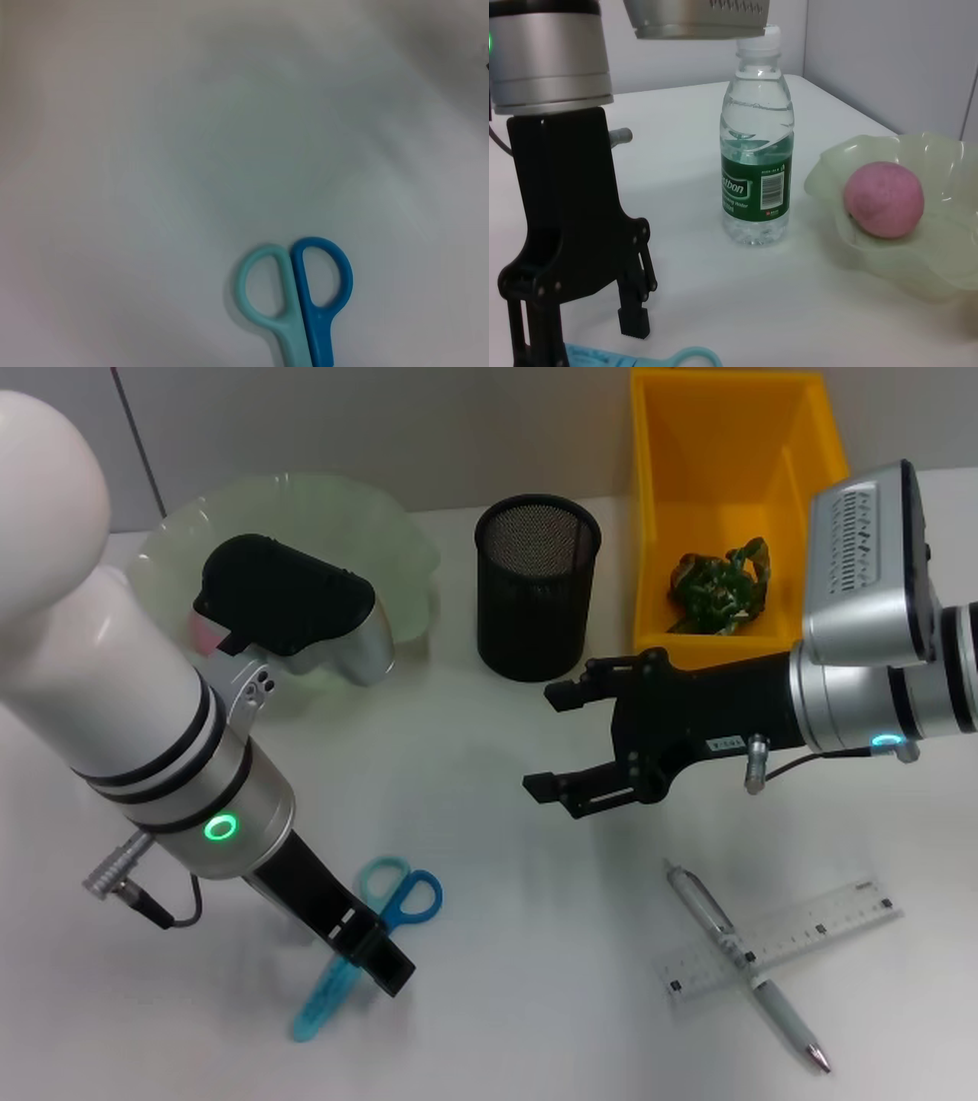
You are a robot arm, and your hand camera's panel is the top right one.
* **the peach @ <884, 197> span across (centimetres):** 6
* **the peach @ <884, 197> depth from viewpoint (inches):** 15
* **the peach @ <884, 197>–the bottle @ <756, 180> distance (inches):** 4
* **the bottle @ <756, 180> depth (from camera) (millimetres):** 361
